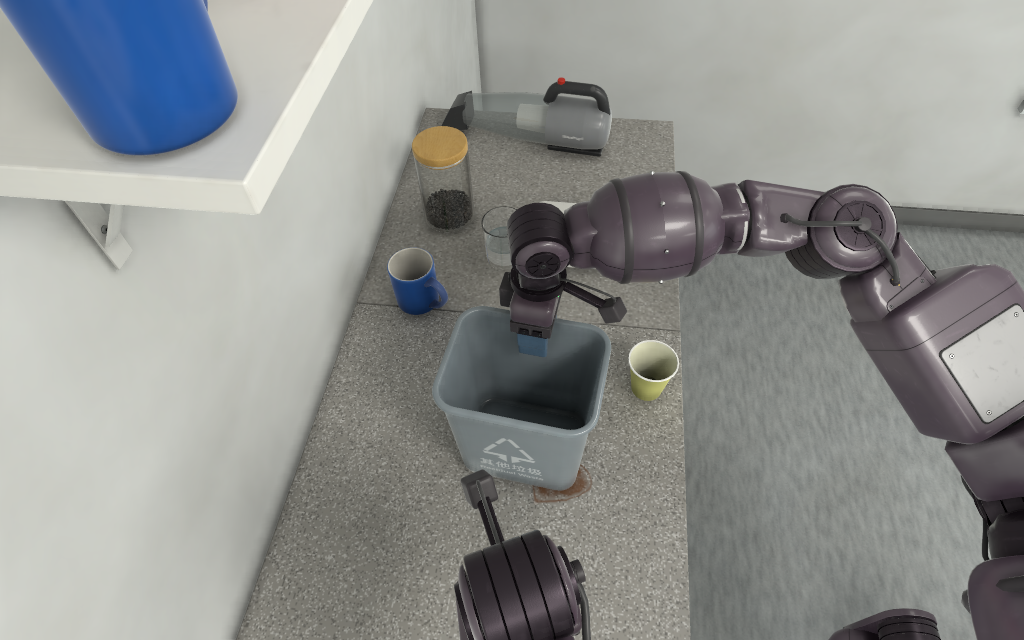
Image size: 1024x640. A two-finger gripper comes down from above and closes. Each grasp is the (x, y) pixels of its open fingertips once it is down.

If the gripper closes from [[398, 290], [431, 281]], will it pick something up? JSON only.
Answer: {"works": false, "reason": "too_narrow"}

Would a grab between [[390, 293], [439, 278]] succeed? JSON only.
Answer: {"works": true}

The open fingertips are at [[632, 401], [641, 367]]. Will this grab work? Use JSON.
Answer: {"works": true}

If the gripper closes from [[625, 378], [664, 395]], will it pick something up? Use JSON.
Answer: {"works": true}

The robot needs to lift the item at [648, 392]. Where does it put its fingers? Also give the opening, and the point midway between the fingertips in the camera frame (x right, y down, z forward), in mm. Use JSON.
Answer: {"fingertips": [[625, 381], [669, 387]], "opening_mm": 67, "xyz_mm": [208, 99, 986]}

